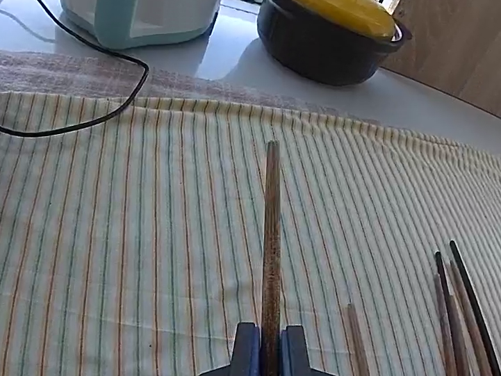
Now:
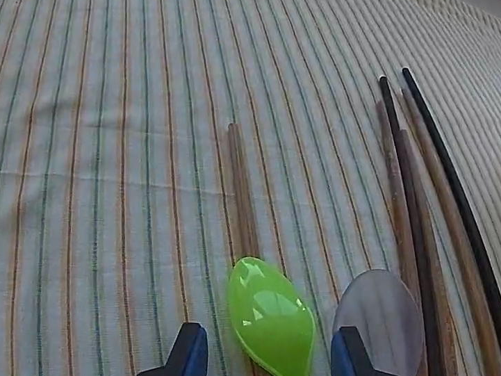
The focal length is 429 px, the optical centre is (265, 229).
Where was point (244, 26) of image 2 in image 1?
[346, 216]
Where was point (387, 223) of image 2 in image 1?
[441, 366]
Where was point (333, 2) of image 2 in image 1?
[400, 182]
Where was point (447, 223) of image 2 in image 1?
[478, 362]
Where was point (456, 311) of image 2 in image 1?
out of view
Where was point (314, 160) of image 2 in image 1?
[398, 326]
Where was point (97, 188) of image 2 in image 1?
hidden
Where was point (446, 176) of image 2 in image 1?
[478, 327]
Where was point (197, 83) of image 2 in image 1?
[324, 270]
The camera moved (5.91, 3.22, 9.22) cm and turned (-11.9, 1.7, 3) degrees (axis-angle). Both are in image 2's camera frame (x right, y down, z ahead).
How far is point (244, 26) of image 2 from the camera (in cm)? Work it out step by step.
In image 1: (346, 216)
Lens distortion: too large to triangulate
Depth ~ 21.2 cm
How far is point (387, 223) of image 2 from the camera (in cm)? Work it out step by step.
In image 1: (441, 366)
Lens distortion: too large to triangulate
Depth ~ 18.1 cm
